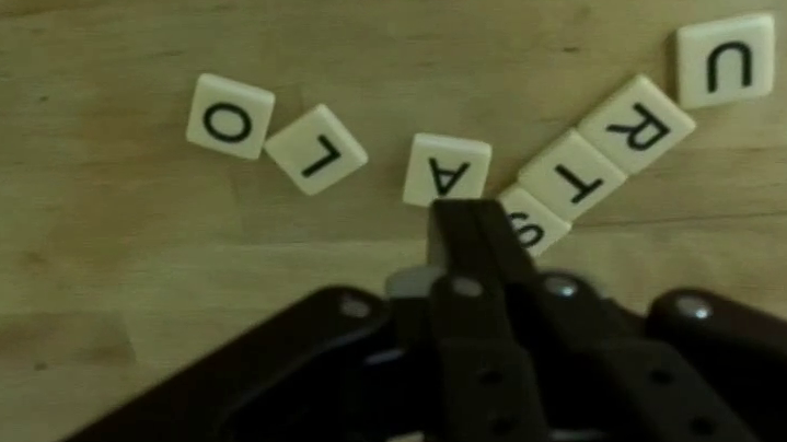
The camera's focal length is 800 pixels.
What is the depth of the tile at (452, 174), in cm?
19.5
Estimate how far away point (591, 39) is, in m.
0.175
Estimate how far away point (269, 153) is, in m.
0.196
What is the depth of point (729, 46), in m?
0.169
